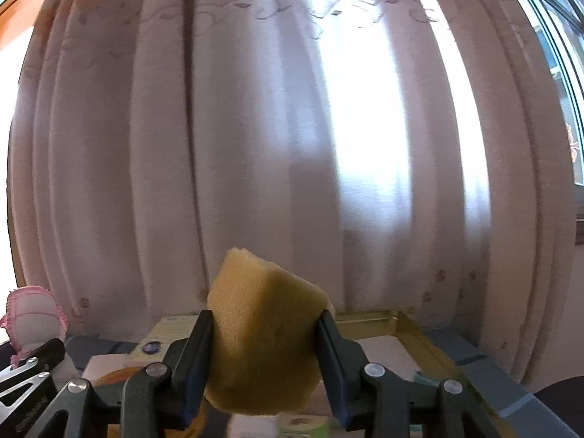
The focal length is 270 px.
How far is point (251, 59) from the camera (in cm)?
29.0
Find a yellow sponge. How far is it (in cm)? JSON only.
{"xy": [266, 310], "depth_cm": 9.9}
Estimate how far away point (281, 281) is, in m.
0.103
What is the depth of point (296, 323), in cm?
10.2
